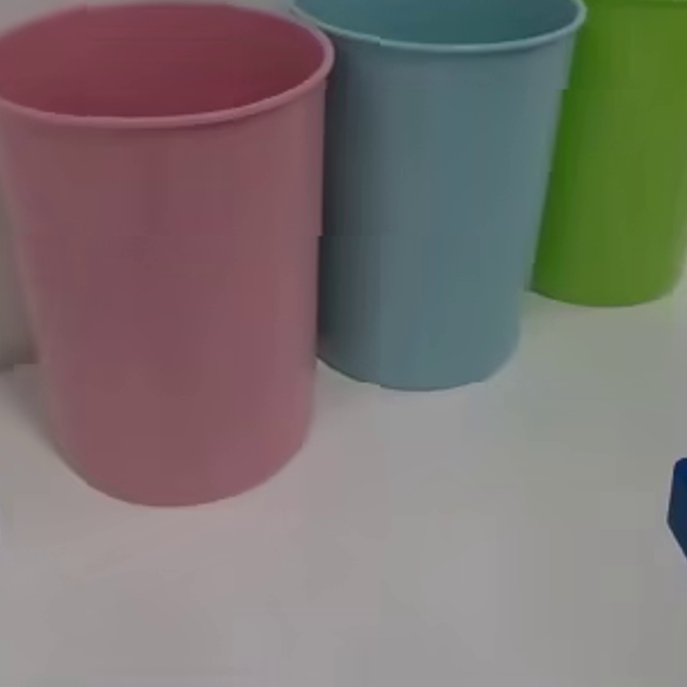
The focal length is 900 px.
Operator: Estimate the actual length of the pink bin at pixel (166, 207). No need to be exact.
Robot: 10 inches
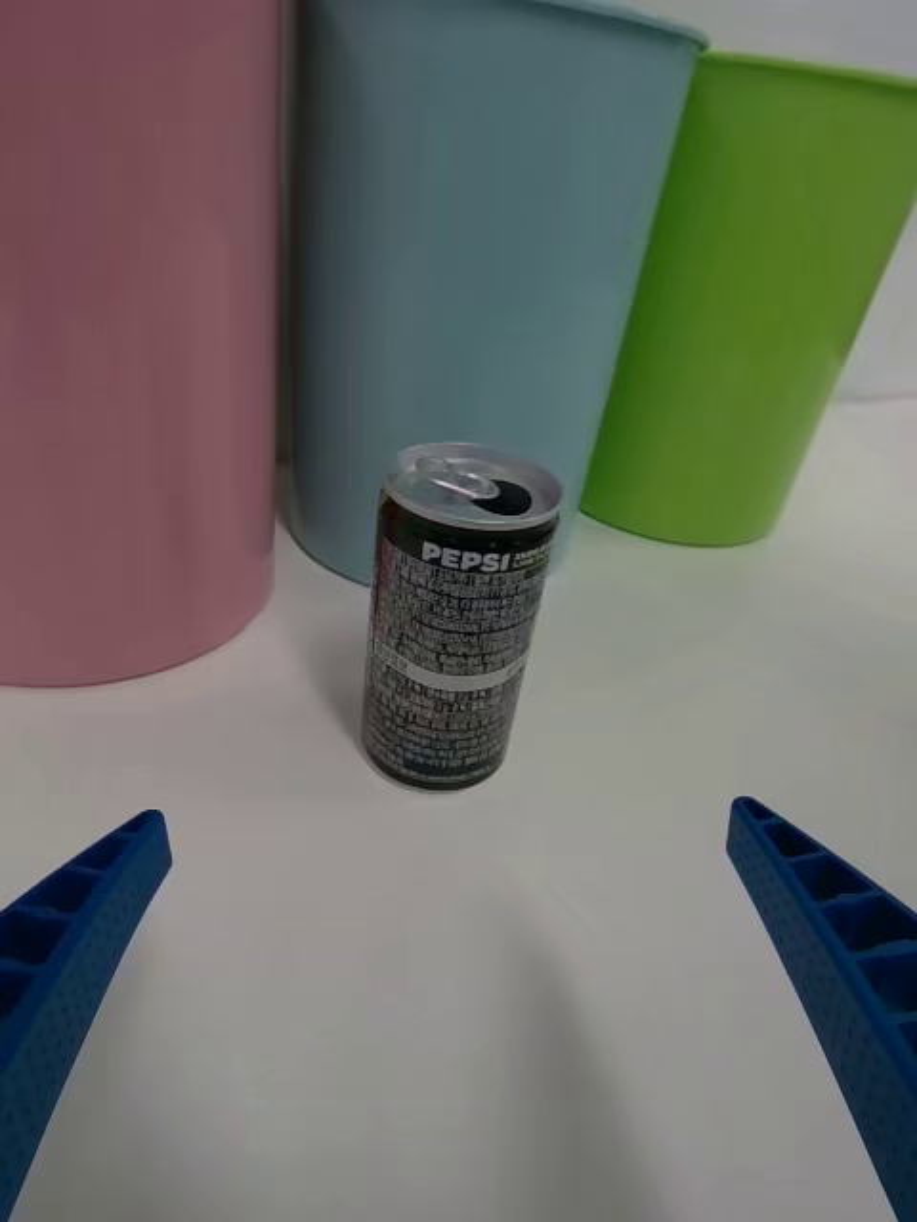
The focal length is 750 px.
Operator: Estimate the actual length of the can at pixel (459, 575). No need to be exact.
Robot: 4 inches
